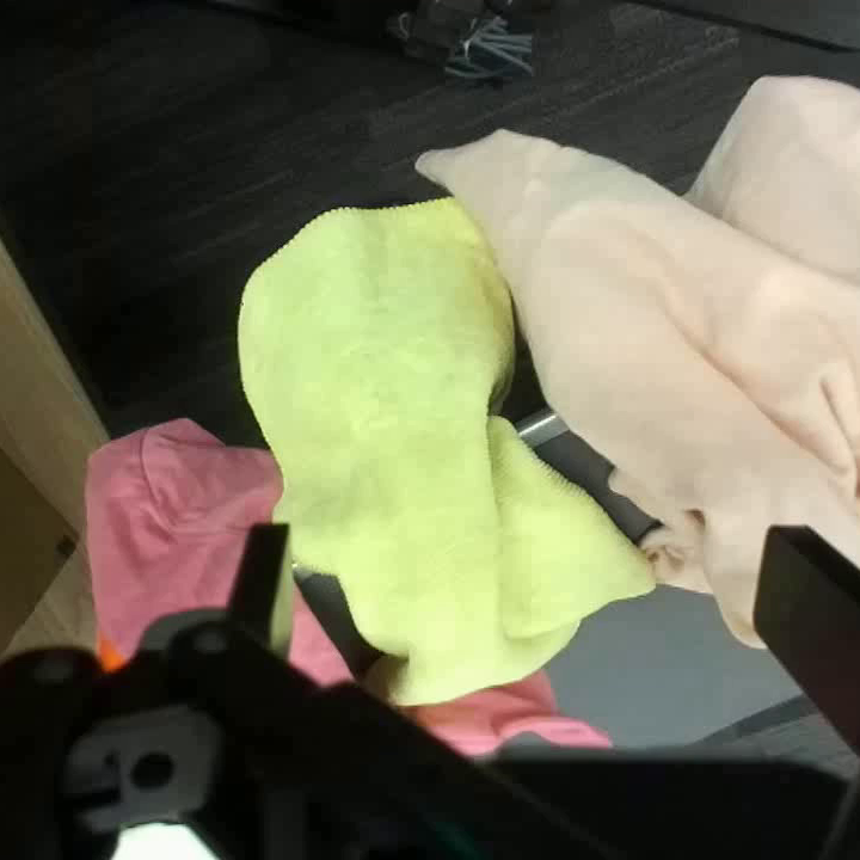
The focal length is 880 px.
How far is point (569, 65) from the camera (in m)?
1.273
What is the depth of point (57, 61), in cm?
125.7
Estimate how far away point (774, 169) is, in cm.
27.9
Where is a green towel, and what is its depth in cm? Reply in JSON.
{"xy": [473, 551], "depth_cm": 28.7}
